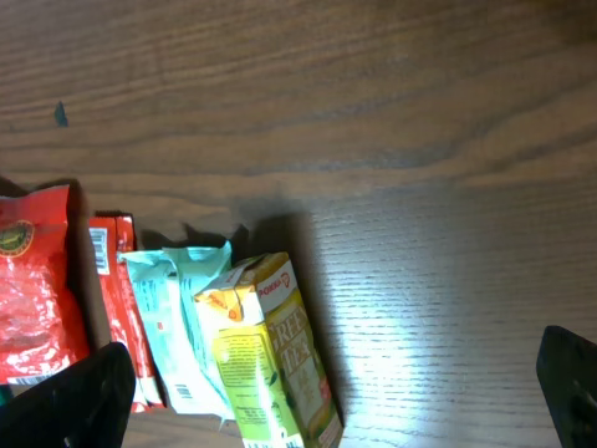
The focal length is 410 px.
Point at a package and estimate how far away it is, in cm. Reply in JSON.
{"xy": [263, 342], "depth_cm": 21.0}
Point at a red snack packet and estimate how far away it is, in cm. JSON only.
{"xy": [9, 310], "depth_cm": 27.9}
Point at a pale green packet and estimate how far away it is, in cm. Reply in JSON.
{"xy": [172, 273], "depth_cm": 25.2}
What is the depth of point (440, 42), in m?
0.20
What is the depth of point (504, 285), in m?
0.23
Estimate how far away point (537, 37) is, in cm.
19.4
